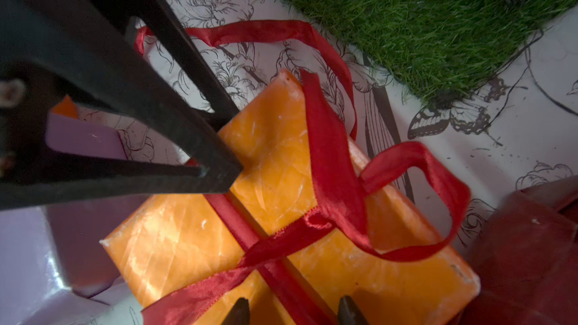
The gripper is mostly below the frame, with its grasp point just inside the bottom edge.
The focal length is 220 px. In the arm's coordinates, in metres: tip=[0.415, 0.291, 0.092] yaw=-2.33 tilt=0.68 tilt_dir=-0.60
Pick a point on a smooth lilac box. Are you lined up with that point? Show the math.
Smooth lilac box: at (58, 282)
Where the gripper would land if lowered straight down: (293, 310)
Offset right in the picture ≈ -0.131 m
Offset up in the picture ≈ 0.005 m
Picture right, in the arm's axes = (cos(yaw), sin(yaw)) = (cos(-2.33), sin(-2.33)) = (-0.688, -0.725)
Picture up, in the arm's axes = (-sin(yaw), cos(yaw)) = (0.725, -0.688)
Move = offset right × picture right + offset up × picture up = -0.131 × (-0.688, -0.725) + 0.005 × (0.725, -0.688) = (0.094, 0.092) m
Target = tip + move = (0.415, 0.291) + (0.094, 0.092) = (0.509, 0.383) m
Distance to move = √(0.094² + 0.092²) = 0.132 m
Lined up (within 0.02 m)? 0.132 ≥ 0.02, so no
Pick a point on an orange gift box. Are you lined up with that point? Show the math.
Orange gift box: at (173, 244)
Where the gripper would land if lowered straight down: (293, 310)
Offset right in the picture ≈ -0.062 m
Offset up in the picture ≈ 0.026 m
Picture right, in the arm's axes = (cos(yaw), sin(yaw)) = (cos(-2.33), sin(-2.33)) = (-0.688, -0.725)
Picture up, in the arm's axes = (-sin(yaw), cos(yaw)) = (0.725, -0.688)
Move = offset right × picture right + offset up × picture up = -0.062 × (-0.688, -0.725) + 0.026 × (0.725, -0.688) = (0.062, 0.027) m
Target = tip + move = (0.415, 0.291) + (0.062, 0.027) = (0.477, 0.318) m
Distance to move = √(0.062² + 0.027²) = 0.068 m
Lined up (within 0.02 m)? 0.068 ≥ 0.02, so no
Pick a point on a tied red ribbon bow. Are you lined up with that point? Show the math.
Tied red ribbon bow: at (341, 189)
Where the gripper would land if lowered straight down: (293, 310)
Offset right in the picture ≈ 0.022 m
Offset up in the picture ≈ 0.048 m
Picture right, in the arm's axes = (cos(yaw), sin(yaw)) = (cos(-2.33), sin(-2.33)) = (-0.688, -0.725)
Picture up, in the arm's axes = (-sin(yaw), cos(yaw)) = (0.725, -0.688)
Move = offset right × picture right + offset up × picture up = 0.022 × (-0.688, -0.725) + 0.048 × (0.725, -0.688) = (0.020, -0.049) m
Target = tip + move = (0.415, 0.291) + (0.020, -0.049) = (0.435, 0.242) m
Distance to move = √(0.020² + (-0.049)²) = 0.053 m
Lined up (within 0.02 m)? 0.053 ≥ 0.02, so no
